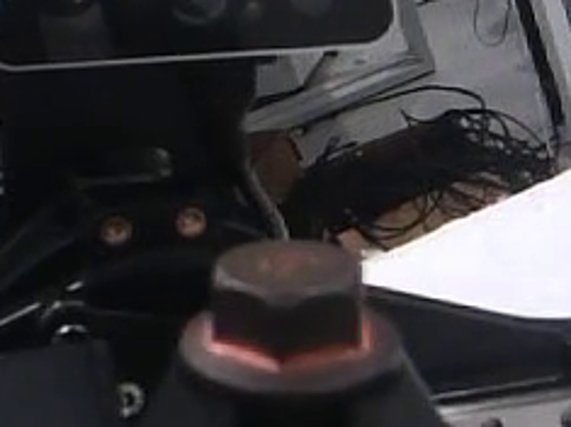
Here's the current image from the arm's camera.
The real-world width of the rusty hex-head bolt at (287, 299) is close to 1.4 centimeters.
The rusty hex-head bolt at (287, 299) is at a depth of 10.3 centimeters.
